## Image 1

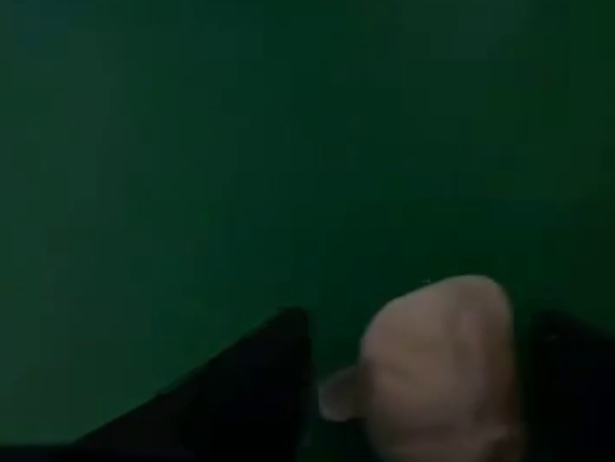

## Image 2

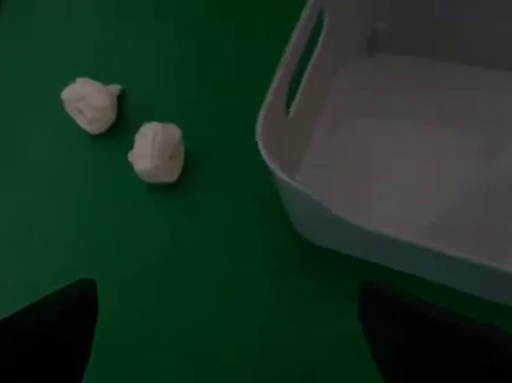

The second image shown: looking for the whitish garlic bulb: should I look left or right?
left
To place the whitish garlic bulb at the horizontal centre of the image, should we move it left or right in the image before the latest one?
left
